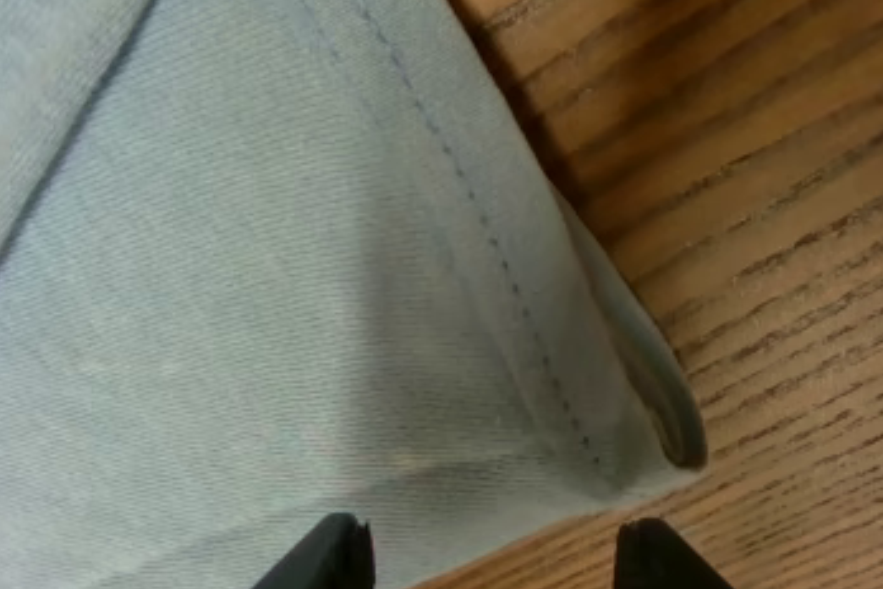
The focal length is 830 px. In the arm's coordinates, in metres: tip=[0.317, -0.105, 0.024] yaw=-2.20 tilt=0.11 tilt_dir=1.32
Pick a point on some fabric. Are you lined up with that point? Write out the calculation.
Fabric: pixel (145, 295)
Spot straight below the gripper: (510, 405)
Error right in the picture ≈ -0.055 m
Error up in the picture ≈ 0.013 m
Picture right, in the arm's axes = (cos(yaw), sin(yaw)) = (cos(-2.20), sin(-2.20)) = (-0.589, -0.808)
Picture up, in the arm's axes = (-sin(yaw), cos(yaw)) = (0.808, -0.589)
Move = error right · picture right + error up · picture up = -0.055 · (-0.589, -0.808) + 0.013 · (0.808, -0.589) = (0.043, 0.037) m
New position = tip + move = (0.317, -0.105) + (0.043, 0.037) = (0.360, -0.068) m
Distance to move = √(0.043² + 0.037²) = 0.057 m
Lined up (within 0.02 m)? 0.057 ≥ 0.02, so no
